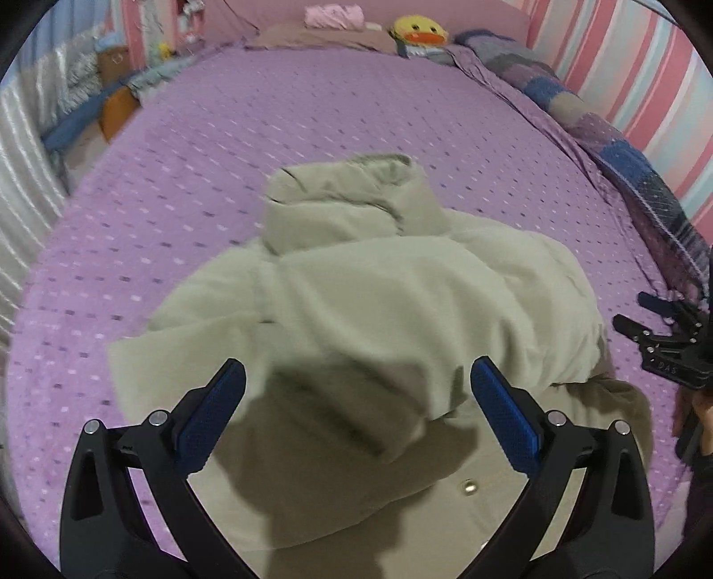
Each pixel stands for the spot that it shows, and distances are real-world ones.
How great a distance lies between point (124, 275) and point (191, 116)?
44.9 cm

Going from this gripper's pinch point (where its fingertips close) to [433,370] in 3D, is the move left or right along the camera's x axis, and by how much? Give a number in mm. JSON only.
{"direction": "right", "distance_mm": 40}

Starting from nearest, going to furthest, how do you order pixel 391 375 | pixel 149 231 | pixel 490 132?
pixel 391 375, pixel 149 231, pixel 490 132

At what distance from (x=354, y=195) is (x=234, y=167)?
0.252 m

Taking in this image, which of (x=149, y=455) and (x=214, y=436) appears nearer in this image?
(x=149, y=455)

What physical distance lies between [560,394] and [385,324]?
0.841 ft

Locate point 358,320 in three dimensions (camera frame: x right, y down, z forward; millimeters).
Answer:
(1, 19, 144)

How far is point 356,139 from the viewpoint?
462 millimetres

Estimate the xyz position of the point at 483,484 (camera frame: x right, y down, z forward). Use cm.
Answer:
(11.1, 17.5, 17.5)

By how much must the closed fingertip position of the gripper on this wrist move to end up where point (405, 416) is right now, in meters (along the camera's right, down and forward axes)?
(0.028, 0.039, 0.009)

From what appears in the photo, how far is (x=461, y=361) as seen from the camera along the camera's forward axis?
13.4 centimetres

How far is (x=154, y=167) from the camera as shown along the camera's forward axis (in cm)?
37.6

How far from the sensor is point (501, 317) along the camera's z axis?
13.6 cm

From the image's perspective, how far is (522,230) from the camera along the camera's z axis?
399mm

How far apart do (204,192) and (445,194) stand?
0.375 meters

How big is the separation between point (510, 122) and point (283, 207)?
32.89 inches

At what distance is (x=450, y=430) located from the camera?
165mm

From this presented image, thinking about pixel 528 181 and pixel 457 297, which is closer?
pixel 457 297

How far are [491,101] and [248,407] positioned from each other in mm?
1127

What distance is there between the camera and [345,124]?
48.7cm

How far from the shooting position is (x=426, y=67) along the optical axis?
0.876 metres

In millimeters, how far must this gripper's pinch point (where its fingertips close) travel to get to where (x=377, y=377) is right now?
20

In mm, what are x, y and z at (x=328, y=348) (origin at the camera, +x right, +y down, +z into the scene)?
(-15, 34, 144)

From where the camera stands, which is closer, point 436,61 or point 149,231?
point 149,231

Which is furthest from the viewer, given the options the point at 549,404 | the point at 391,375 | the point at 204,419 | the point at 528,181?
the point at 528,181

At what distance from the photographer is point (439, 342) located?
0.135 metres

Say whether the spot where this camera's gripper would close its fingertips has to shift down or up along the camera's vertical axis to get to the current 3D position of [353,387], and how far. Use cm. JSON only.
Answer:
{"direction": "down", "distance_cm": 2.1}
